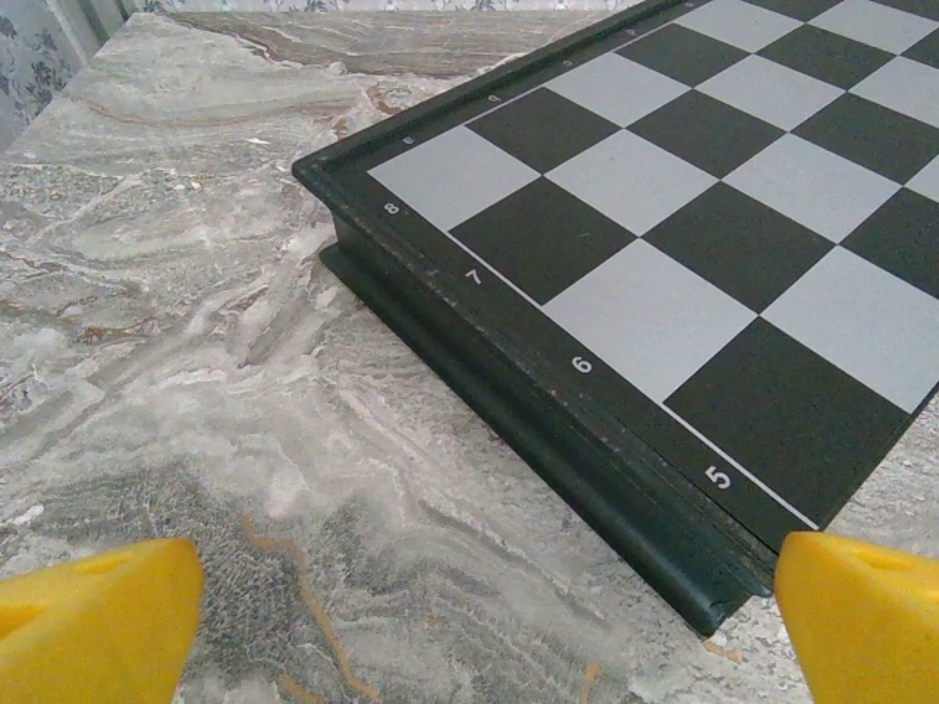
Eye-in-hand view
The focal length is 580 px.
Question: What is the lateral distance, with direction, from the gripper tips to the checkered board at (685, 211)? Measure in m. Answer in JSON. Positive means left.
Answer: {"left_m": -0.061}

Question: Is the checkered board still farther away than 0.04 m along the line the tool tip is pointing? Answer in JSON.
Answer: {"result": true}

